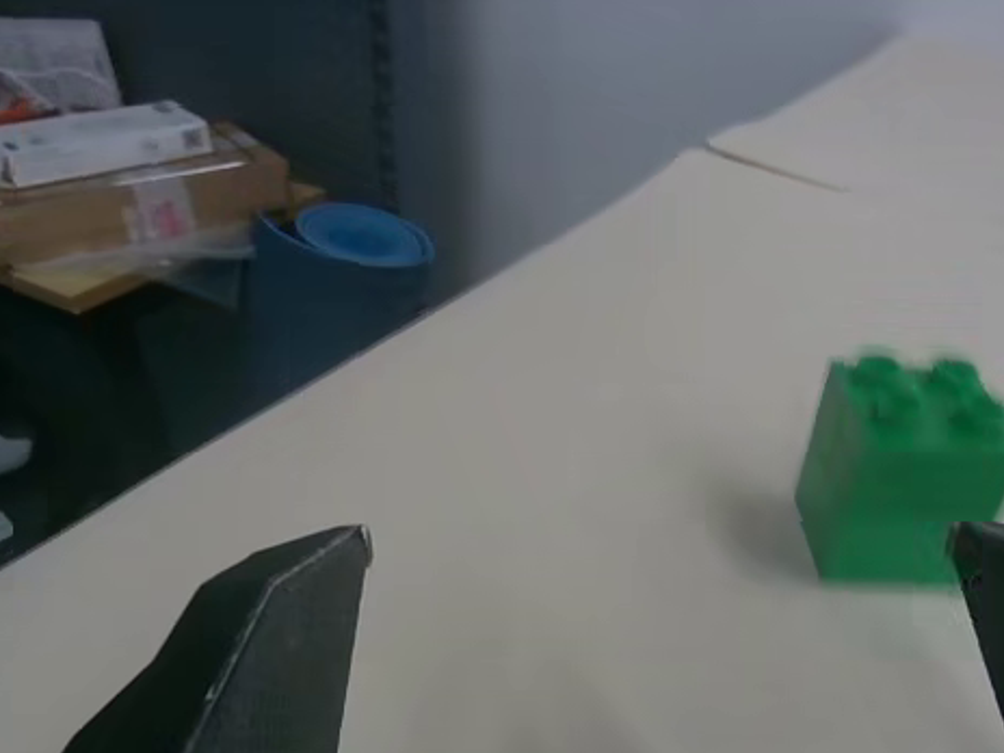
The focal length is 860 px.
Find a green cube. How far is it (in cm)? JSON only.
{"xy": [916, 453], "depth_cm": 16.3}
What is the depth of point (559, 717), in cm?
14.6
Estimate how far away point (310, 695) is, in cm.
8.0
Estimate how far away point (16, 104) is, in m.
0.89
